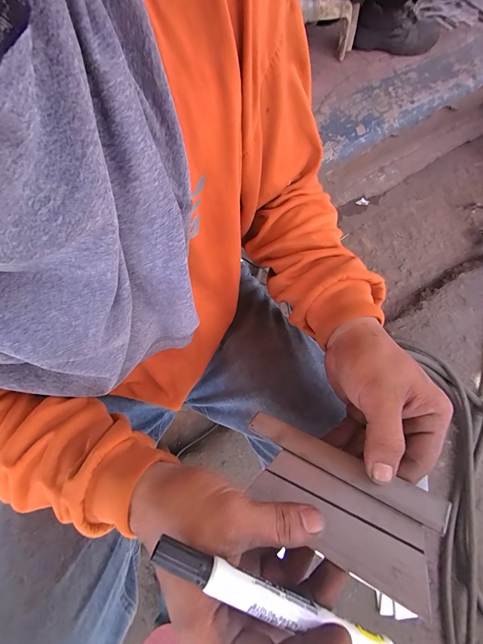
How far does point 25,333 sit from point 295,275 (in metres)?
0.22

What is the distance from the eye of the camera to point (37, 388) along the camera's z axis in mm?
245

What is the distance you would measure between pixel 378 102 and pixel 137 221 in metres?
0.98

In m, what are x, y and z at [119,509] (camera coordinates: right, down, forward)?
(-0.076, 0.118, 0.190)

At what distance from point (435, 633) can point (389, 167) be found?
1.10 m

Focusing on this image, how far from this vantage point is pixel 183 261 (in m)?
0.22

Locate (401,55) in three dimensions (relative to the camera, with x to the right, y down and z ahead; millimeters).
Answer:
(493, -823, 933)

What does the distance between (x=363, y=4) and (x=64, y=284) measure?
1198 millimetres

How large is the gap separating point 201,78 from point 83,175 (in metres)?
0.10

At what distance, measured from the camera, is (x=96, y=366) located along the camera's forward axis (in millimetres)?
248

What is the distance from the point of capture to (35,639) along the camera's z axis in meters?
0.23

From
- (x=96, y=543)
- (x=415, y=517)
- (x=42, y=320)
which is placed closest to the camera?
(x=415, y=517)

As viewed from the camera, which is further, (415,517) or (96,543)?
(96,543)

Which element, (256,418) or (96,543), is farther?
(96,543)

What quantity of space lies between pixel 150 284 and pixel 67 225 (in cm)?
9.9

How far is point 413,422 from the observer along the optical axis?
19.8 cm

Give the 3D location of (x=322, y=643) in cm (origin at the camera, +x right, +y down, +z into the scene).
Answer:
(3.9, 15.3, 14.4)

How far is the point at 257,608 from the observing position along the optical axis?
150mm

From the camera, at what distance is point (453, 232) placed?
87.3 cm

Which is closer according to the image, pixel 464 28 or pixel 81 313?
pixel 81 313

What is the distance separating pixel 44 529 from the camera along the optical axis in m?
0.27

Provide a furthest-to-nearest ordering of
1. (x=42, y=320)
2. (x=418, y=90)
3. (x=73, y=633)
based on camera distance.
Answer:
1. (x=418, y=90)
2. (x=73, y=633)
3. (x=42, y=320)

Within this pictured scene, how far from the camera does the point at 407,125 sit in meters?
0.85
